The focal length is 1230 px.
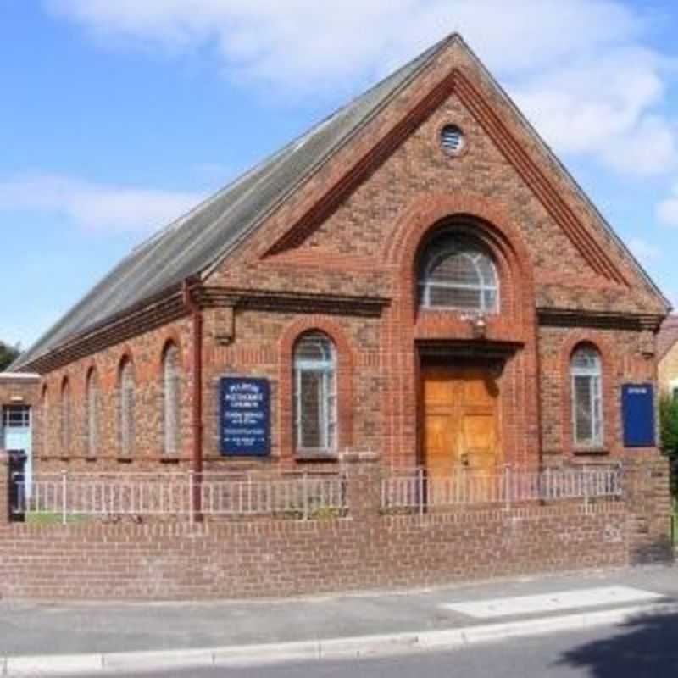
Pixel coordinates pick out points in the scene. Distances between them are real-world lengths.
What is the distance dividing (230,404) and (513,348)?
5.36 meters

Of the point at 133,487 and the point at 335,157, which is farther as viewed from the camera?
the point at 335,157

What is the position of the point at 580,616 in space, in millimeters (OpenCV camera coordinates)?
(2646, 3046, 13516)

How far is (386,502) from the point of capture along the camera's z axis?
16609mm

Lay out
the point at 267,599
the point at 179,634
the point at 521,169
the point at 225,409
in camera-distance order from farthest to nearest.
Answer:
the point at 521,169
the point at 225,409
the point at 267,599
the point at 179,634

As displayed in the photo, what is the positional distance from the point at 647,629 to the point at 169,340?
9.77 metres

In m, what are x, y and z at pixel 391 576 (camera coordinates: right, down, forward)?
(0.68, 3.05, 15.82)

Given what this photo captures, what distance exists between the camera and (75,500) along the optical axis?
15.1m

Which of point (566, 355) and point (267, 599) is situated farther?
point (566, 355)

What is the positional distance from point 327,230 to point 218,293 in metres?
2.34

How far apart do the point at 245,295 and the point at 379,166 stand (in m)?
3.40

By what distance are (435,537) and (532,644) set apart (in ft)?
13.5

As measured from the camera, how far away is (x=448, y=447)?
20453mm

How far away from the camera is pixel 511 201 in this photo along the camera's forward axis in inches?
842

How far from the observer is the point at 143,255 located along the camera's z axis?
34281 millimetres

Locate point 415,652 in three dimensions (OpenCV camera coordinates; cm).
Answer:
(75, 306, 1199)

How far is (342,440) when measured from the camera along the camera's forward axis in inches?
757

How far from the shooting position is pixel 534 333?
21.0 meters

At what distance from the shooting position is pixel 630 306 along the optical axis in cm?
2250

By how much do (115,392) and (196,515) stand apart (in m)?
8.86

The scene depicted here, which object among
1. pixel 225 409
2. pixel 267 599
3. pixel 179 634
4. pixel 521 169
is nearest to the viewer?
pixel 179 634

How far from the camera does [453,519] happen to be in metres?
16.4
